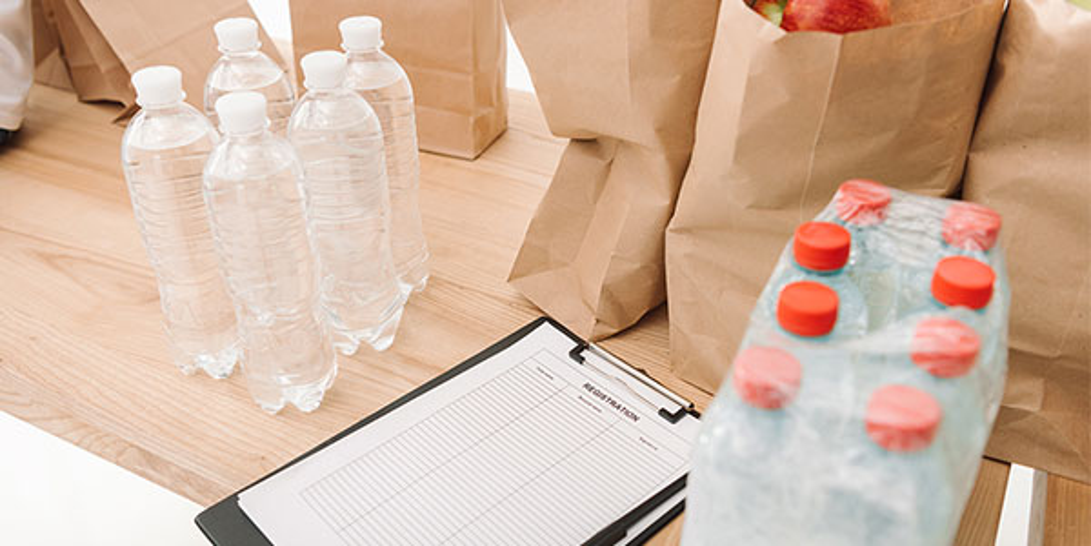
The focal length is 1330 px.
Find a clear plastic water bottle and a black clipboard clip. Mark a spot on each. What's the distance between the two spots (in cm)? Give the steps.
Clear plastic water bottle: pixel (266, 259), depth: about 79.1 cm
Black clipboard clip: pixel (633, 381), depth: about 82.9 cm
Difference in the image plane: about 23.3 cm
Depth difference = 82.9 - 79.1 = 3.8 cm
Distance = sqrt(difference in the image plane^2 + depth difference^2) = sqrt(23.3^2 + 3.8^2) = 23.6 cm
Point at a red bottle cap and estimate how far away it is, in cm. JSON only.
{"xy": [902, 417], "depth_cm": 55.1}
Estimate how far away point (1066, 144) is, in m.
0.701
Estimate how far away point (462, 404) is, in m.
0.814
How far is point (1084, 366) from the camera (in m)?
0.735
